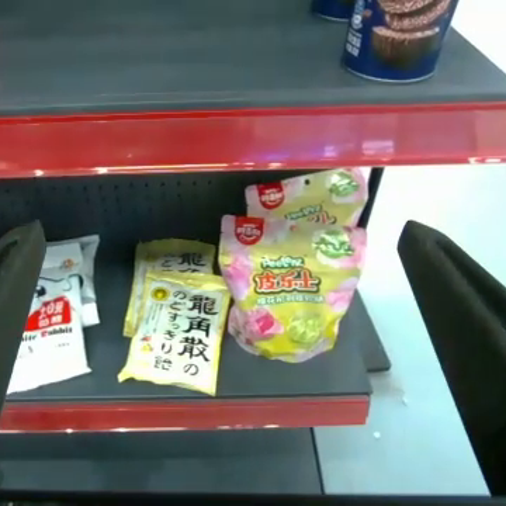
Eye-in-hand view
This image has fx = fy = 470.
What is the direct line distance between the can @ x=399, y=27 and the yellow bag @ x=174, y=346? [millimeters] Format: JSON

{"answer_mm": 469}

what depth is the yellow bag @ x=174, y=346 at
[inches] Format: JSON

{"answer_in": 25.5}

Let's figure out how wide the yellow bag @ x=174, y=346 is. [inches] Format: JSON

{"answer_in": 4.8}

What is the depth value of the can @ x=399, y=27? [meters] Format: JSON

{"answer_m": 0.300}

